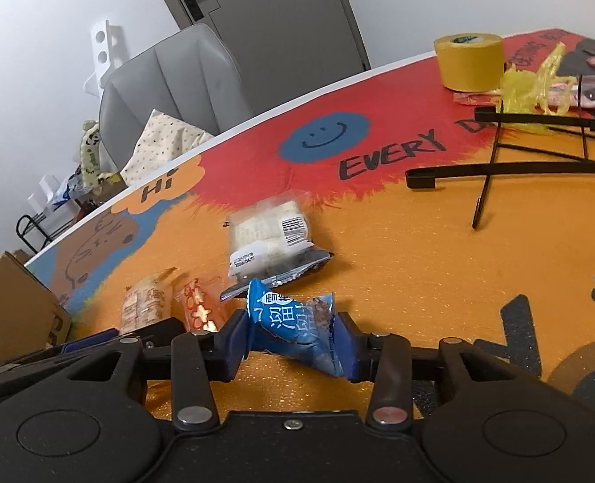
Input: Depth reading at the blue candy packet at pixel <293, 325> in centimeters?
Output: 13.4
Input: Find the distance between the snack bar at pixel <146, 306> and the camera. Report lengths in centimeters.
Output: 20.3
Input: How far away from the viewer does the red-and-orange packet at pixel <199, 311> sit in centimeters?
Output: 18.6
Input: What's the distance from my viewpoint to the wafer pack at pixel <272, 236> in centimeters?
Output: 20.3
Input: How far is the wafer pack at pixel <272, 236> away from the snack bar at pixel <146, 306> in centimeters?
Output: 9.8
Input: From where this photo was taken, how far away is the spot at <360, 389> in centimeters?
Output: 14.3
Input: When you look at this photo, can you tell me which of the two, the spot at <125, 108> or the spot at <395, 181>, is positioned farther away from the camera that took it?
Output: spot at <125, 108>
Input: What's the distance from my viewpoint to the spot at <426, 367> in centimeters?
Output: 8.7
